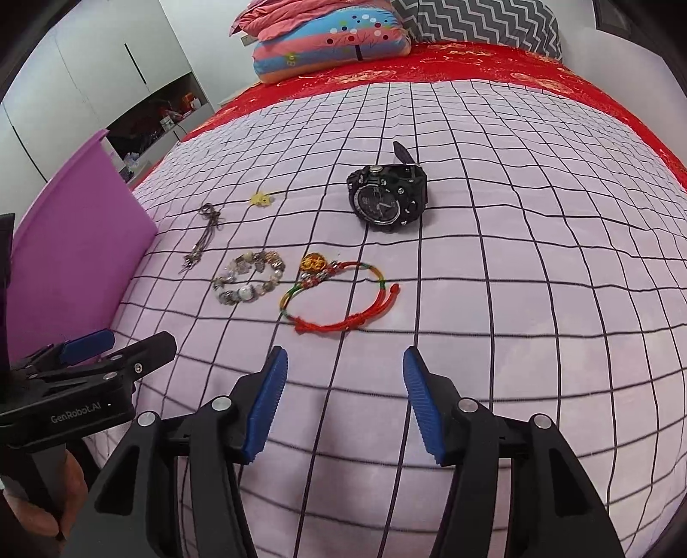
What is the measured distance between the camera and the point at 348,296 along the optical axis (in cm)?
18.2

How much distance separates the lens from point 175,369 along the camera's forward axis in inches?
7.22

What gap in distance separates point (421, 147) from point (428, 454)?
0.995 ft

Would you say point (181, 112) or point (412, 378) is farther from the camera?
point (181, 112)

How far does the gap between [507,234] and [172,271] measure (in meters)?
0.33

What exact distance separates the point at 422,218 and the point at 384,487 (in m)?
0.20

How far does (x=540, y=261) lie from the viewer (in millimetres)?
154

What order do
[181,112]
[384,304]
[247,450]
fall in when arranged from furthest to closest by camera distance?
[181,112]
[384,304]
[247,450]

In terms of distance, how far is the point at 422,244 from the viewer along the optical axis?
0.625 ft

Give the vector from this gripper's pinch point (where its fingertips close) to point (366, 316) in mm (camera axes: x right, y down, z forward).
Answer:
(12, -22, 35)

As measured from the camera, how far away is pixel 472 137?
259 mm

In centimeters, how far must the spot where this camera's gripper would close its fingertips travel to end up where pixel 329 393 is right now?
3.0

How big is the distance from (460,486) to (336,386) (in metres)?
0.11

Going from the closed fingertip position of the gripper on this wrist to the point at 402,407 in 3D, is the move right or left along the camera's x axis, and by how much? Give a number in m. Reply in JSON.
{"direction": "right", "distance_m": 0.030}

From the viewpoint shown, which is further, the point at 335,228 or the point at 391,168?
the point at 335,228

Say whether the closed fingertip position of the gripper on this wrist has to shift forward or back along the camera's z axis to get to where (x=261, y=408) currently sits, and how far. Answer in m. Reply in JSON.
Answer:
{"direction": "back", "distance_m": 0.051}

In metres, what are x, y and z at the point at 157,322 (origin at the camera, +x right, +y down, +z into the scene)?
(-0.191, 0.030, 0.217)

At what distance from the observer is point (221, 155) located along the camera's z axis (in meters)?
0.41

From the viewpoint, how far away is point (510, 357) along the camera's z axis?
0.426 feet

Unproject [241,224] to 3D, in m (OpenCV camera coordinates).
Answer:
(-0.114, -0.075, 0.266)

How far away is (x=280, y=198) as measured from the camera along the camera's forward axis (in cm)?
26.9

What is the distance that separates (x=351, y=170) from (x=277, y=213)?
9.3cm

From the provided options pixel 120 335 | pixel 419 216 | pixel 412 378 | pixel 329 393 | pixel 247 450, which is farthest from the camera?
pixel 120 335

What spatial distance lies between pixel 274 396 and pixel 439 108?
1.475 ft

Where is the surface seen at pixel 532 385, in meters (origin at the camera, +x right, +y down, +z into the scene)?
(0.108, 0.054, 0.118)

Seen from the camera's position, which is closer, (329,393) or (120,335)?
(329,393)

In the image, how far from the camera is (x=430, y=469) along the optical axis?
11.1 cm
